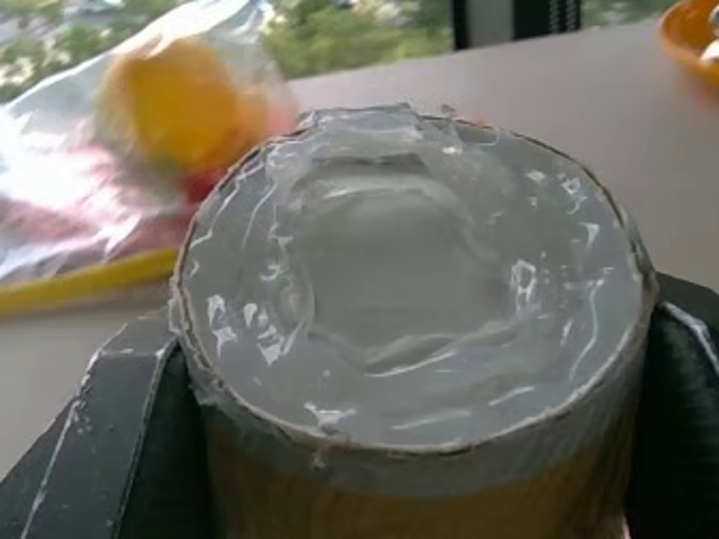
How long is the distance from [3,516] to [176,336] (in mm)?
25

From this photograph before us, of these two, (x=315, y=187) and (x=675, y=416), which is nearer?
(x=675, y=416)

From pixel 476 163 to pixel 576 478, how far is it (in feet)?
0.130

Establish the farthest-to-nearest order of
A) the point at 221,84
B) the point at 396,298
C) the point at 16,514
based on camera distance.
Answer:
the point at 221,84, the point at 396,298, the point at 16,514

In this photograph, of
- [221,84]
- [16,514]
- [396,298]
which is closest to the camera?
[16,514]

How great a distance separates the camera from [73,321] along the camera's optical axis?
1.195 ft

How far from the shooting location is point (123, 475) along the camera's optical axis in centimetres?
6.4

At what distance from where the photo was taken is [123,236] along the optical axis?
15.10 inches

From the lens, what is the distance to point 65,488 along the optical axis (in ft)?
0.210

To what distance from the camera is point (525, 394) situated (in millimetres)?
73

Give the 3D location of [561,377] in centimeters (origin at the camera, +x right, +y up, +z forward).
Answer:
(1.7, -0.9, 7.4)

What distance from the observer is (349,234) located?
0.300ft

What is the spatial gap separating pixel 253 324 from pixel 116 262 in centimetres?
30.7

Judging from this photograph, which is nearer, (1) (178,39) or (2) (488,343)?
(2) (488,343)

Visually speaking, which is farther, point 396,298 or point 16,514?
point 396,298

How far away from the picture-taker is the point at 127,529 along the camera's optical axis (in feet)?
0.199

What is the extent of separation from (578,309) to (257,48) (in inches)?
14.82

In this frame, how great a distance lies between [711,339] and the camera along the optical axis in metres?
0.074

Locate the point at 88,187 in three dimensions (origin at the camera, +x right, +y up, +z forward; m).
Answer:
(-0.135, 0.041, 0.417)

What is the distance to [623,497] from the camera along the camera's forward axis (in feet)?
0.279

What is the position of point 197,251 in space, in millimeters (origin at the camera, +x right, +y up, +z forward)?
(-17, 2, 91)

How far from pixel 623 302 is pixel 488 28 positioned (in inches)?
36.41

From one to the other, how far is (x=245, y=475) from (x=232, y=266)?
2.3 cm
